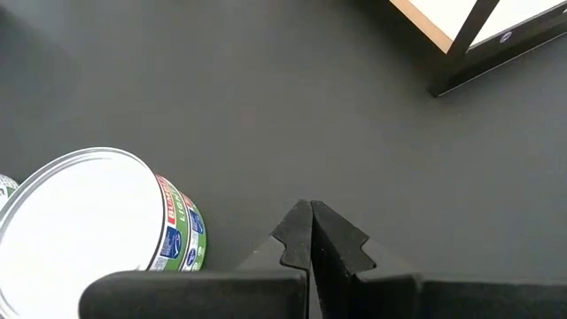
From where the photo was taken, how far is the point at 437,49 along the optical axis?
235mm

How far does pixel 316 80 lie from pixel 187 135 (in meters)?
0.11

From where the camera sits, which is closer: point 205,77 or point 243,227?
point 243,227

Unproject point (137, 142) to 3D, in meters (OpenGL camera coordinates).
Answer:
(-0.115, 0.015, -0.226)

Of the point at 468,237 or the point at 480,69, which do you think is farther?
the point at 480,69

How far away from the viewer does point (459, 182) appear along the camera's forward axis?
0.19 metres

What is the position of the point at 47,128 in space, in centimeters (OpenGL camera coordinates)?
(-20.1, 2.9, -24.2)

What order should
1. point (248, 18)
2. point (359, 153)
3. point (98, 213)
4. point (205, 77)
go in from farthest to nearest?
1. point (248, 18)
2. point (205, 77)
3. point (359, 153)
4. point (98, 213)

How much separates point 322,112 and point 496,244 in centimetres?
13.9

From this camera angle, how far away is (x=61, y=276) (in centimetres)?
12.3

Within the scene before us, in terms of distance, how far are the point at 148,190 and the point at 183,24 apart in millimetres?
209

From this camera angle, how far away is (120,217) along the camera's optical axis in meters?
0.13

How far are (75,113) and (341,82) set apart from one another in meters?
0.23

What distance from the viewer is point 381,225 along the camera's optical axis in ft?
0.59

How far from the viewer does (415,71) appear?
22.8 cm

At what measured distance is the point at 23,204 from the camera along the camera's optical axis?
14.0 centimetres

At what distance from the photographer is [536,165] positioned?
186mm
